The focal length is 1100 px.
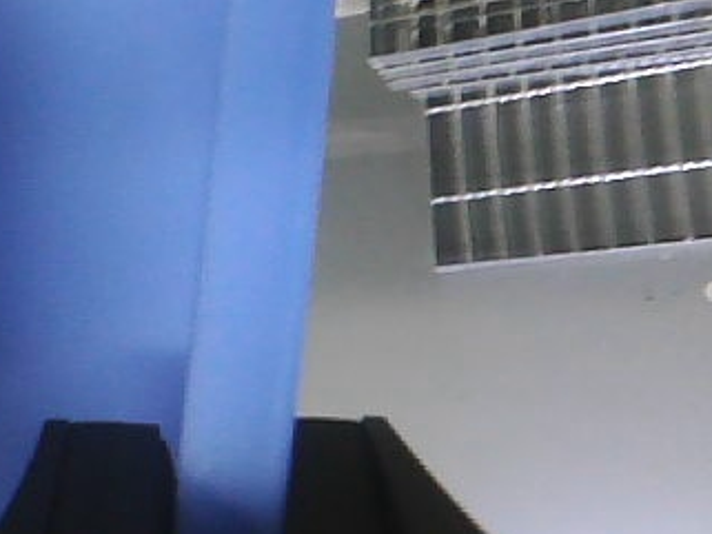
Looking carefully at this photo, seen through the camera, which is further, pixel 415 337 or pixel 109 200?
pixel 415 337

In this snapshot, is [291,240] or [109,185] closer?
[291,240]

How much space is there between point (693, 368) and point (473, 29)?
0.386 m

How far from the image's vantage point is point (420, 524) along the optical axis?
3.60 inches

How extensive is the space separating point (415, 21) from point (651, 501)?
51.9cm

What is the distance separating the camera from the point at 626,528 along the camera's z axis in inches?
43.20

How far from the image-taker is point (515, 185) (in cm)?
117.4

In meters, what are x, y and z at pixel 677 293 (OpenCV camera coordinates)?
(0.305, 0.024, 1.109)

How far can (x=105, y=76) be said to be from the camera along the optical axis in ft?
0.564

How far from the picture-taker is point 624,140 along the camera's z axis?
3.711 feet

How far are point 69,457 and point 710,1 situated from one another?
1.004m

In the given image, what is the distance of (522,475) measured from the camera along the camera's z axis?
1.138m

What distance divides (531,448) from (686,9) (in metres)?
0.445

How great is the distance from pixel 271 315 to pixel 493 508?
106.7 centimetres

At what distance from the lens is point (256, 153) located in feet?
0.379

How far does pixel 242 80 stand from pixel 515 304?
1064 mm

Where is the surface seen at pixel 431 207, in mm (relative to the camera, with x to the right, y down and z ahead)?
(82, -66, 1220)

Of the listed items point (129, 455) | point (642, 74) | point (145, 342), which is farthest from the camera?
point (642, 74)

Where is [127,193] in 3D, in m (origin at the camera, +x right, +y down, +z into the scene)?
(-0.035, -0.011, 0.167)

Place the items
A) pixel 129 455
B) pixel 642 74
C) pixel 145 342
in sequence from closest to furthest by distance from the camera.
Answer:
pixel 129 455 → pixel 145 342 → pixel 642 74

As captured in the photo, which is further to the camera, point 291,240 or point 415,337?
point 415,337

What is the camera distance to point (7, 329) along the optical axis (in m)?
0.168

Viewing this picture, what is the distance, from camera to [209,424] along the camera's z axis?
0.346 ft
